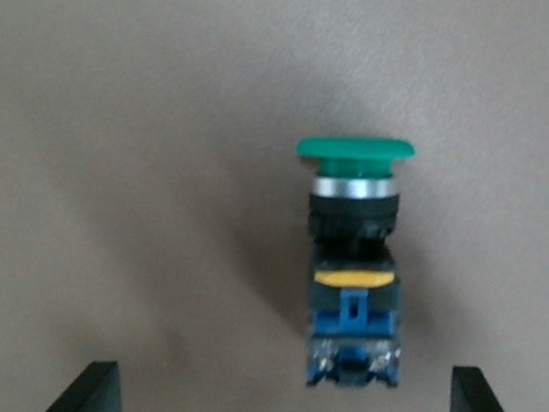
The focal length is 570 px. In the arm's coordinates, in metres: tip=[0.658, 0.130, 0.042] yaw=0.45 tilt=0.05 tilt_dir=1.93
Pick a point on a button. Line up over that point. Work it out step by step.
Button: pixel (353, 267)
Where the gripper would land: (297, 329)
Gap right in the picture: about 0.018 m
Gap up in the picture: about 0.031 m
Picture right, in the arm's axes = (cos(yaw), sin(yaw)) = (cos(0.45), sin(0.45)) = (0.900, 0.435)
Picture up, in the arm's axes = (-sin(yaw), cos(yaw)) = (-0.435, 0.900)
Move = gap right * picture right + gap up * picture up = 0.018 * (0.900, 0.435) + 0.031 * (-0.435, 0.900) = (0.003, 0.036) m
New position = tip + move = (0.658, 0.130) + (0.003, 0.036) = (0.661, 0.166) m
Distance to move = sqrt(0.003^2 + 0.036^2) = 0.036 m
Already lined up (within 0.02 m)? 0.036 >= 0.02, so no
